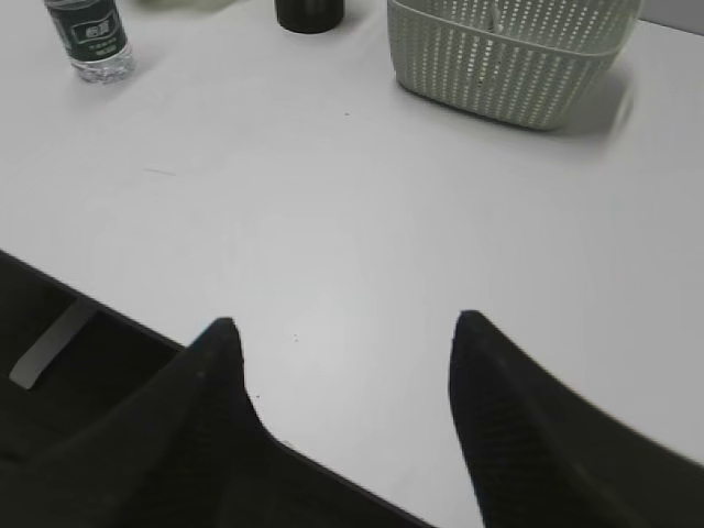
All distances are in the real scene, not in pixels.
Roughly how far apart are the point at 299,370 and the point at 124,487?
30.0cm

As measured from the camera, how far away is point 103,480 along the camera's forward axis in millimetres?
64

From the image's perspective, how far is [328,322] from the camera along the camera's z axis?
14.86 inches

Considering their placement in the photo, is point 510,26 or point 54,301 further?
point 54,301

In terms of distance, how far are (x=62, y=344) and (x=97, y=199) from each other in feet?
2.63

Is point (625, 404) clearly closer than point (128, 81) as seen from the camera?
Yes

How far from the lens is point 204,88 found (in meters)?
0.54

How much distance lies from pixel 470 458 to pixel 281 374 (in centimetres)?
26.1

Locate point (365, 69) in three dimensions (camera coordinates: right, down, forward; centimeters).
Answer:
(1.2, -17.8, 55.3)

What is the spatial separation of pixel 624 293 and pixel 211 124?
1.228 ft

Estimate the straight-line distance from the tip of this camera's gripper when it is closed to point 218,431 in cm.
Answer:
3.3

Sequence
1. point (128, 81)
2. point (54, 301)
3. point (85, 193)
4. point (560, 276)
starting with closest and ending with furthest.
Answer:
point (560, 276) → point (85, 193) → point (128, 81) → point (54, 301)

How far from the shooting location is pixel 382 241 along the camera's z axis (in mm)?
420

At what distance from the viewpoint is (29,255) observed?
416 mm

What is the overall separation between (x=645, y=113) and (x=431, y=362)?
0.33 meters

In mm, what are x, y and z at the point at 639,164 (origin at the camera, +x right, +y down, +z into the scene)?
(246, -68, 469)

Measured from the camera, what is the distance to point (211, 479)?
97 millimetres

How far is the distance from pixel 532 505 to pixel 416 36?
0.45 m

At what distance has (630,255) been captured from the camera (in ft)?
1.34

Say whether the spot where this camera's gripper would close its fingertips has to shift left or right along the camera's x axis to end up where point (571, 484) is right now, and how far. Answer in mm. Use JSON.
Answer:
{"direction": "right", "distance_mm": 27}

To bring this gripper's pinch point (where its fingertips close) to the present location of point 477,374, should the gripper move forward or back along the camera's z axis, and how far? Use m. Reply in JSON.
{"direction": "back", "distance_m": 0.020}

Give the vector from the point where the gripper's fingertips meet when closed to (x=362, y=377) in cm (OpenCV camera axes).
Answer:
(0.7, 6.2, 23.2)

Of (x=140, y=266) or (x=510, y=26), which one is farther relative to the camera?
(x=510, y=26)

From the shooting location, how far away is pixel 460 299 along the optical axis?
388mm

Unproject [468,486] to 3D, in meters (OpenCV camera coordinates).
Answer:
(0.066, 0.140, 0.313)

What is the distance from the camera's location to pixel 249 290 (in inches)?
15.52

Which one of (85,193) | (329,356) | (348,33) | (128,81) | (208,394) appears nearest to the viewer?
(208,394)
